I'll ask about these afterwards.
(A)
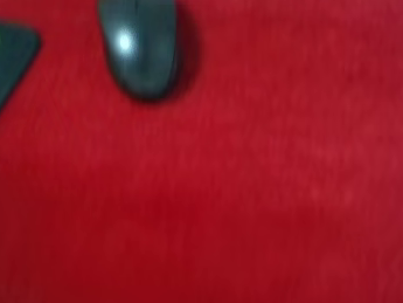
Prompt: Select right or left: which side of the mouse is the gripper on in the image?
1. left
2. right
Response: 2

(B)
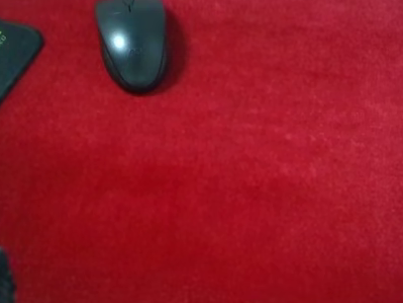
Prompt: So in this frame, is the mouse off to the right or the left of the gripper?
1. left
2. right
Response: 1

